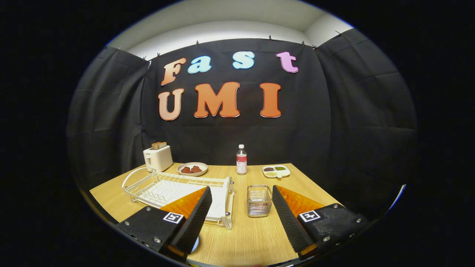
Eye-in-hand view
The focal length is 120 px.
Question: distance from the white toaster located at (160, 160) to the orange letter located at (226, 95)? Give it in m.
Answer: 0.684

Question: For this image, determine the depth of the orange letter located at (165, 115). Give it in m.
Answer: 0.911

